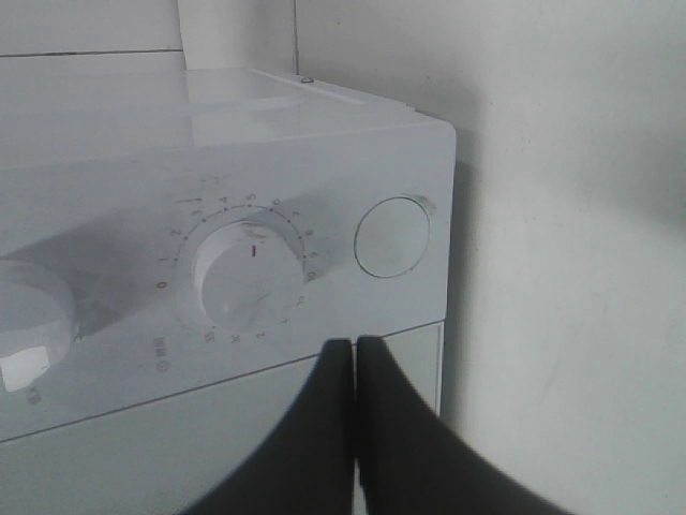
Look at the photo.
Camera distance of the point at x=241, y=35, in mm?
547 millimeters

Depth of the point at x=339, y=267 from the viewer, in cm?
21 centimeters

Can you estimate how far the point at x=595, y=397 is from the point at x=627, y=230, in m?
0.06 meters

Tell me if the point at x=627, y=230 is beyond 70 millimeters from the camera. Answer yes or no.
Yes

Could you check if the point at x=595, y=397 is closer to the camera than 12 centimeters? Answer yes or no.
No

